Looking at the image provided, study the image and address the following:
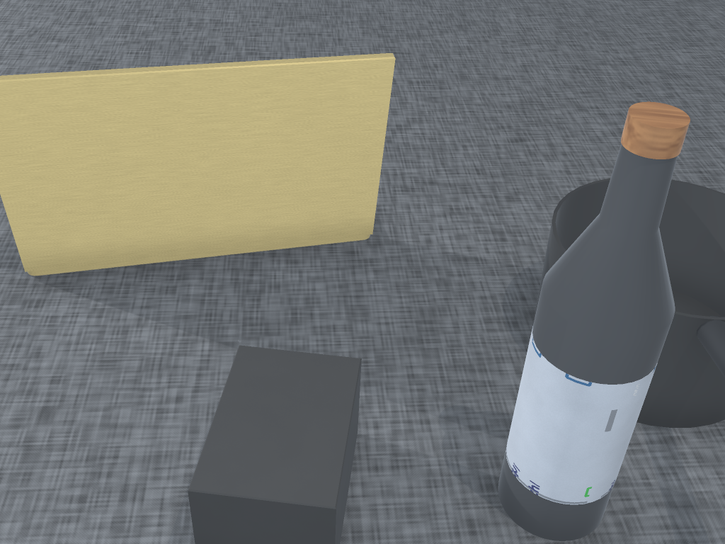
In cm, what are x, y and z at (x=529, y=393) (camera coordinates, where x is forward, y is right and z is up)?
(50.8, 10.5, -7.6)

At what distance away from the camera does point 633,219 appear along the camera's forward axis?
42.6 centimetres

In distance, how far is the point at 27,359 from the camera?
67.7 centimetres

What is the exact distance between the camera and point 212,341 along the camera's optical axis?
0.70 meters

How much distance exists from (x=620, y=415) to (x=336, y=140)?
0.36m

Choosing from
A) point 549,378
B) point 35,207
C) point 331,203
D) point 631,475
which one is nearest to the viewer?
point 549,378

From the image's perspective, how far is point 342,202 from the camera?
789 mm

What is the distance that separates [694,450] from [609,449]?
164 mm

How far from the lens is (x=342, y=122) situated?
717 millimetres

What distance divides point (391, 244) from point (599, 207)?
210 millimetres

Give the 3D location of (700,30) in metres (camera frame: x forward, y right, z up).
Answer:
(1.379, 0.574, 0.411)

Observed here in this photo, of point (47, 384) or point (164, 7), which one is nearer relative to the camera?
point (47, 384)

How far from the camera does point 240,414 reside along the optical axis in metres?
0.53

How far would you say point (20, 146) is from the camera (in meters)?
0.66

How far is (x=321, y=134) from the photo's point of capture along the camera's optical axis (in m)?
0.72

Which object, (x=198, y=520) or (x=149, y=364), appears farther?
(x=149, y=364)

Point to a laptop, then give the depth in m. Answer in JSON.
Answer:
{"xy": [191, 159], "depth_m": 0.708}

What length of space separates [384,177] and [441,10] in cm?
58.8
